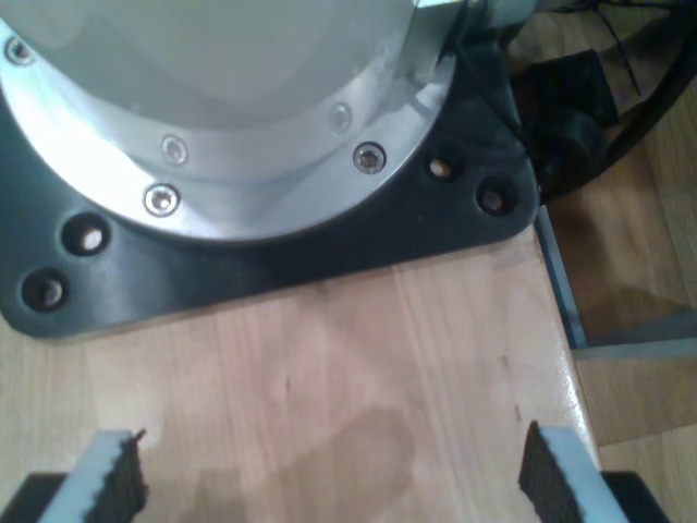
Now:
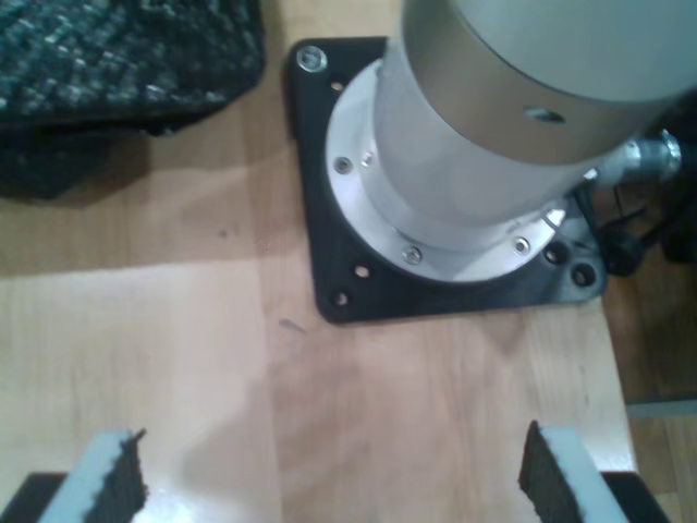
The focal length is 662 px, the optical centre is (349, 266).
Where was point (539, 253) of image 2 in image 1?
[411, 166]
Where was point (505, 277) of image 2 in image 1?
[354, 217]
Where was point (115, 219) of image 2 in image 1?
out of view
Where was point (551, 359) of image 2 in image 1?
[449, 351]
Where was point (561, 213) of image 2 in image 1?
[439, 88]
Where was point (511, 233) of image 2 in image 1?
[344, 134]
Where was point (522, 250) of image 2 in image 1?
[373, 165]
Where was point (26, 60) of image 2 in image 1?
out of view
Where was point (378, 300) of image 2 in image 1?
[118, 287]
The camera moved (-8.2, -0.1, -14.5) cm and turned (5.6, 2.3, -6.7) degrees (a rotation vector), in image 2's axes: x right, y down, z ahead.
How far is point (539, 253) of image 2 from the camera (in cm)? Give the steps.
In image 1: (411, 166)
Lens distortion: small
Corrected for the turn = (411, 166) rotated by (-5.6, -2.3, 6.7) degrees = (391, 238)
Shift in x = 391 − 539 = -148 px
Pixels from centre = 391 − 349 = 42 px
Depth = (focal length × move right − pixels from centre × move ahead) ÷ shift = (662 × (-8.2) − 42 × (-14.5)) ÷ (-148) = (-5428.4 − (-609)) ÷ (-148) = -4819.4 ÷ (-148) = 32.6 cm
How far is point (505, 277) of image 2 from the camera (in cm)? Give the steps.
In image 1: (354, 217)
Lens distortion: small
Corrected for the turn = (354, 217) rotated by (-5.6, -2.3, 6.7) degrees = (329, 281)
Shift in x = 329 − 505 = -176 px
Pixels from centre = 329 − 349 = -20 px
Depth = (focal length × move right − pixels from centre × move ahead) ÷ shift = (662 × (-8.2) − (-20) × (-14.5)) ÷ (-176) = (-5428.4 − 290) ÷ (-176) = -5718.4 ÷ (-176) = 32.5 cm
